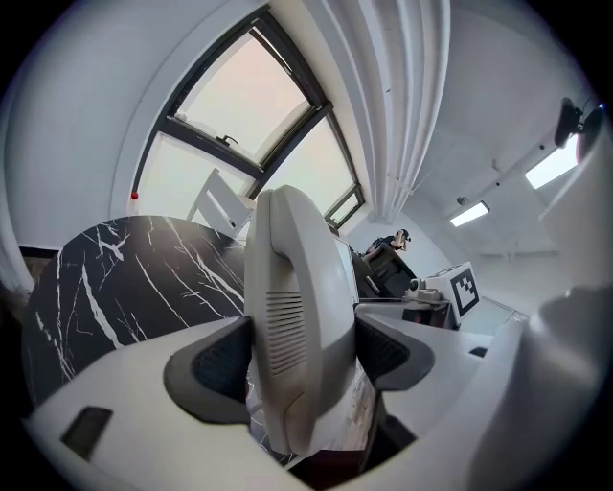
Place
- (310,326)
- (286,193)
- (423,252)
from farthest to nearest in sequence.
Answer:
(423,252) → (286,193) → (310,326)

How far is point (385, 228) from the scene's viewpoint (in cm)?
366.4

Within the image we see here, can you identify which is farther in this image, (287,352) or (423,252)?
(423,252)

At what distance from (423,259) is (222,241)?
14.537ft

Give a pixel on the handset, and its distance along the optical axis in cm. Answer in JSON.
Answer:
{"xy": [293, 326], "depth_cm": 8.3}

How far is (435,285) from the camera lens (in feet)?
0.54

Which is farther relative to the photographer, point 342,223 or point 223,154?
point 342,223

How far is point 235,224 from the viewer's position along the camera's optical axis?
24.79 inches

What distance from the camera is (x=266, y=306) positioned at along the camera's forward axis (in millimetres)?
79

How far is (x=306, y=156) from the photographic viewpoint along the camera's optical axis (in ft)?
4.63

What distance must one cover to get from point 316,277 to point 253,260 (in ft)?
0.14

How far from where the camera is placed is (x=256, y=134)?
96.9 cm

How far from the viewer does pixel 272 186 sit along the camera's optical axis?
56.51 inches

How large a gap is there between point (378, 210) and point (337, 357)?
12.743ft

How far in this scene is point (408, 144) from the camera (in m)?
1.00

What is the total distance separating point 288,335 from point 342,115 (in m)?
1.58

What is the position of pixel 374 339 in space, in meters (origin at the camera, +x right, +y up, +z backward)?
(0.037, -0.050, -0.064)

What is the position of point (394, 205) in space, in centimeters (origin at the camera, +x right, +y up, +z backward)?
(178.6, 77.8, -253.5)
